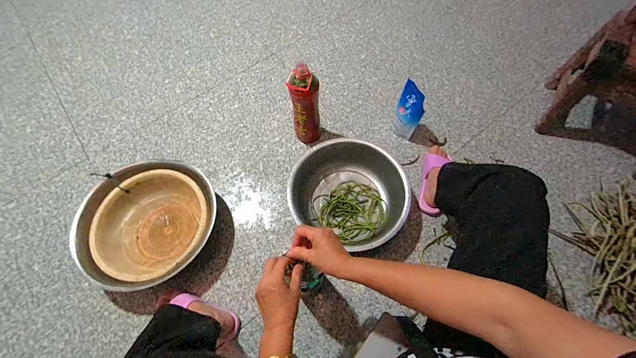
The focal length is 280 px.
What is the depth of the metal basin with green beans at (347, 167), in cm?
85.3
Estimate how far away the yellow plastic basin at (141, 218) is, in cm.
82.2
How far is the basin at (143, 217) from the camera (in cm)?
81.9
